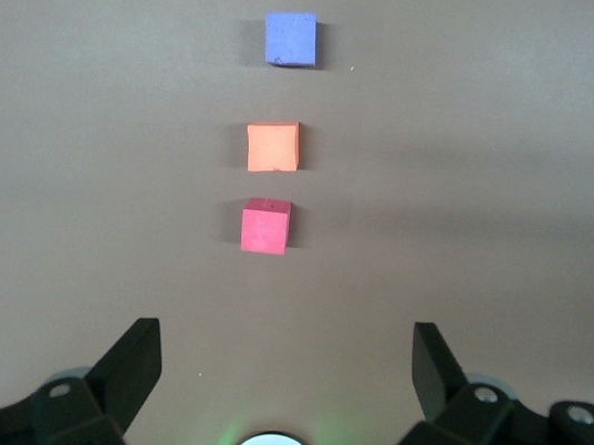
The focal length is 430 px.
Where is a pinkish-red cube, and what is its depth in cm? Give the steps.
Position in the image: (267, 226)
Endpoints: (262, 253), (268, 199)
Size in pixels = √((268 − 262)² + (253 − 199)²) = 54 px
Real size ≈ 7.7 cm
Distance = focal length × real size / size in pixels = 430 × 7.7 / 54 = 61.3 cm
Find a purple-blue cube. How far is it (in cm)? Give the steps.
Position in the image: (292, 39)
Endpoints: (290, 12), (290, 66)
Size in pixels = 66 − 12 = 54 px
Real size ≈ 6.4 cm
Distance = focal length × real size / size in pixels = 430 × 6.4 / 54 = 51.0 cm
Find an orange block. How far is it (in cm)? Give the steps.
Position in the image: (273, 145)
Endpoints: (248, 147), (299, 146)
Size in pixels = √((299 − 248)² + (147 − 146)²) = 51 px
Real size ≈ 6.6 cm
Distance = focal length × real size / size in pixels = 430 × 6.6 / 51 = 55.6 cm
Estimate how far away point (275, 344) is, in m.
0.678
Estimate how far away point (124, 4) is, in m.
0.573
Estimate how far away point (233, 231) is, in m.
0.639
